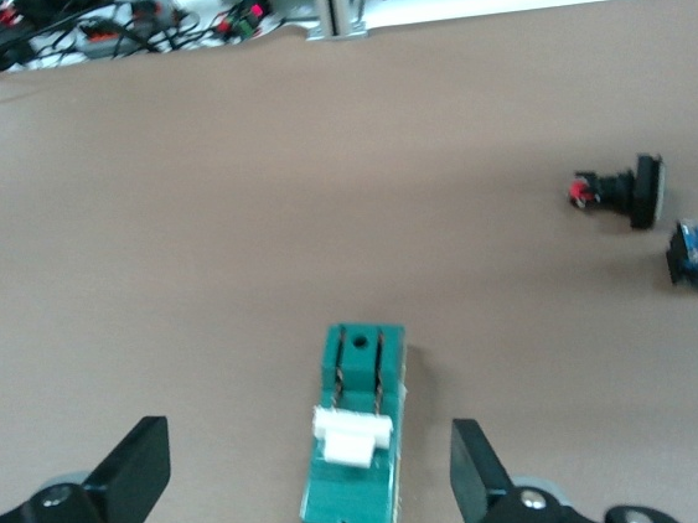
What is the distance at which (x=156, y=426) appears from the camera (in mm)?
141

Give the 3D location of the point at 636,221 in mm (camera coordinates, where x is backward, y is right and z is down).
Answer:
(-353, 210, -29)

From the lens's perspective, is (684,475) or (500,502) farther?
(684,475)

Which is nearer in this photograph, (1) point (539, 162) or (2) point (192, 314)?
(2) point (192, 314)

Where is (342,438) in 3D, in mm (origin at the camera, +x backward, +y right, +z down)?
(-236, -3, 87)

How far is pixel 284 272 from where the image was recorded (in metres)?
0.375

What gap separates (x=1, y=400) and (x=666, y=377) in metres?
0.429

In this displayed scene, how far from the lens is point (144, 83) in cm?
64.3

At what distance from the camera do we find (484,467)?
11.9cm

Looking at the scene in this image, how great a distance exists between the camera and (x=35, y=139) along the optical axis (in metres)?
0.578

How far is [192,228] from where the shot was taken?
1.390 ft

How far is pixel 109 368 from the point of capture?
1.093 ft

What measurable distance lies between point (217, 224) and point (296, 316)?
133 mm

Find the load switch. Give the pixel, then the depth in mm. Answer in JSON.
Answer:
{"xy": [358, 457], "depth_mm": 229}

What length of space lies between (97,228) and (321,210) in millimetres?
213

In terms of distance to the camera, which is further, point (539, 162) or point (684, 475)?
point (539, 162)

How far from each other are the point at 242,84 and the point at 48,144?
0.796 ft

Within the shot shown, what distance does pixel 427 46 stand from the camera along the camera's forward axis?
60.8 cm
